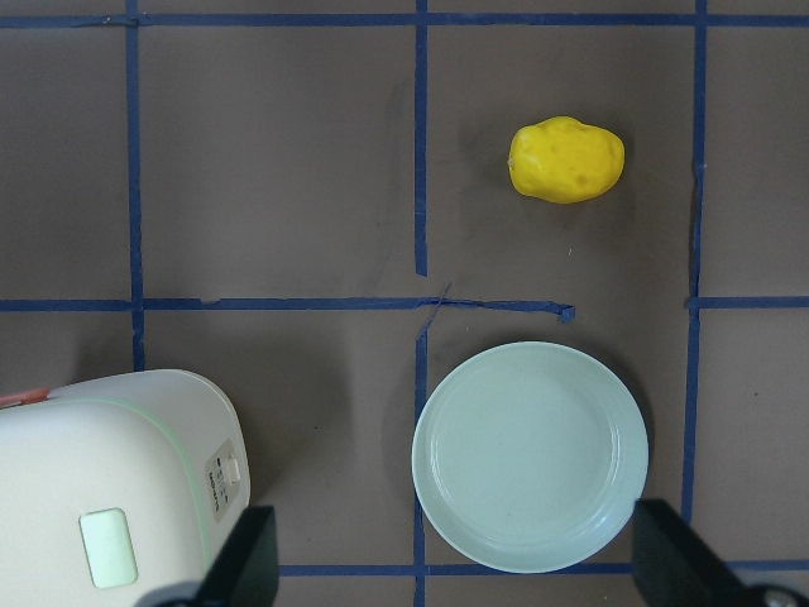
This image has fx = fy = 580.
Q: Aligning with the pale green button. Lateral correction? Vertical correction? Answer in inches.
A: left: 7.2 and down: 3.4
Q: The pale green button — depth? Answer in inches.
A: 13.0
